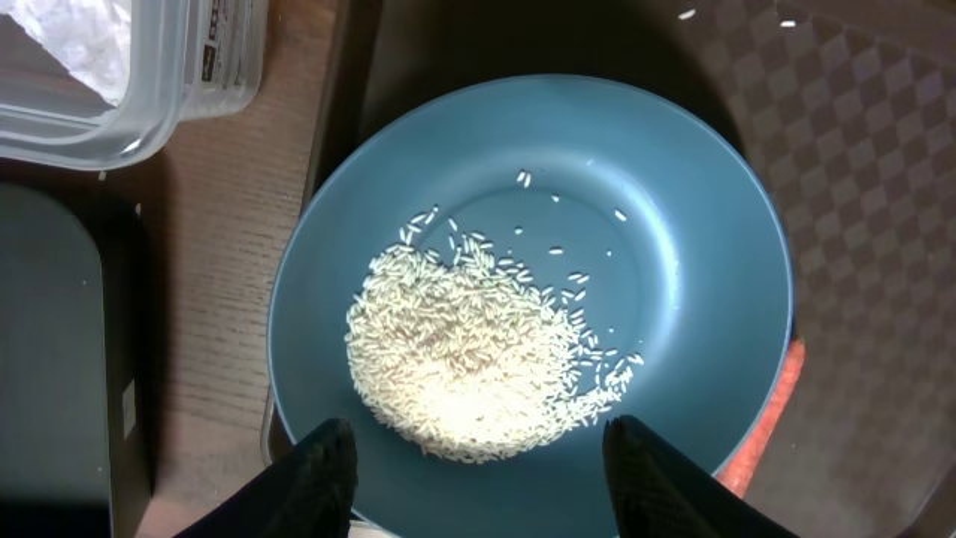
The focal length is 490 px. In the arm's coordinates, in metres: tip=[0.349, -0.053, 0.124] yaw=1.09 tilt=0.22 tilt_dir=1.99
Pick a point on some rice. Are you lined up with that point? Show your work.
Rice: at (463, 344)
Going straight down, the gripper lands at: (440, 265)
Offset right in the image ≈ 0.010 m
Offset up in the image ≈ -0.038 m
Image right, in the arm's axes = (cos(yaw), sin(yaw)) = (cos(1.09), sin(1.09)) = (0.462, 0.887)
Image up, in the arm's axes = (-sin(yaw), cos(yaw)) = (-0.887, 0.462)
Move = offset right × image right + offset up × image up = 0.010 × (0.462, 0.887) + (-0.038) × (-0.887, 0.462) = (0.038, -0.009) m
Goal = tip + move = (0.349, -0.053) + (0.038, -0.009) = (0.387, -0.062) m
Length of the move = √(0.038² + (-0.009)²) = 0.039 m
Lined up (within 0.02 m)? 0.039 ≥ 0.02, so no
